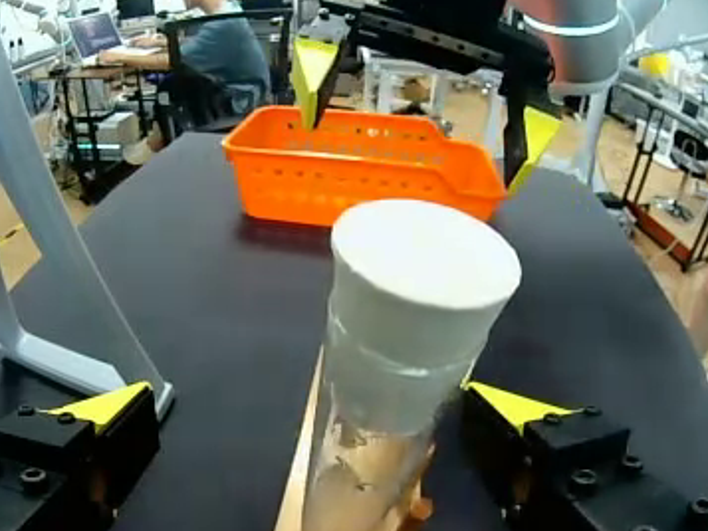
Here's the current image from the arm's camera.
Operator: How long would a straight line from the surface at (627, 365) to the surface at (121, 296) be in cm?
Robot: About 45.6 centimeters apart.
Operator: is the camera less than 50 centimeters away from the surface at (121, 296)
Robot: Yep
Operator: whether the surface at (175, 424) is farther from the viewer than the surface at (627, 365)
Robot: Nope
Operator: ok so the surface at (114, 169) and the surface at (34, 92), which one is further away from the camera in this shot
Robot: It's the surface at (34, 92).
